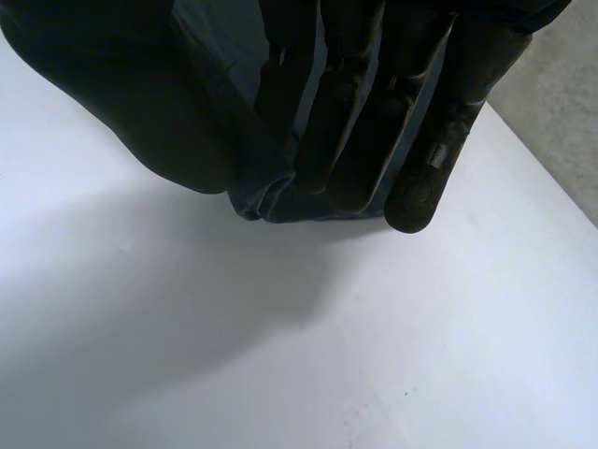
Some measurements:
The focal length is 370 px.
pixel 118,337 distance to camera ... 4.9 in
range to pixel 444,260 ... 10.0 in
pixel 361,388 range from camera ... 6.4 in
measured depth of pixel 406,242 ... 9.6 in
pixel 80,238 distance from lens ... 5.4 in
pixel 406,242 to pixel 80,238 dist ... 7.4 in
